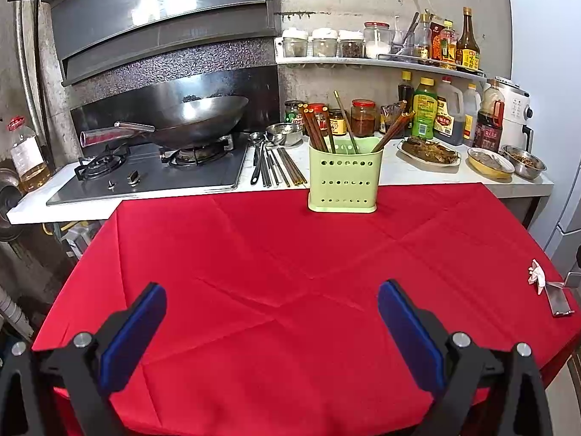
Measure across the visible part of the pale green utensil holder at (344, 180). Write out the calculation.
Actual span: about 15.3 cm
Edge pixels: (344, 212), (346, 138)
Apparent span = sqrt((346 - 344)^2 + (212 - 138)^2) = 74 px
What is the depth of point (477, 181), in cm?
59.7
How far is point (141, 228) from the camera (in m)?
0.522
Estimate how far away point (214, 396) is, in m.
0.246
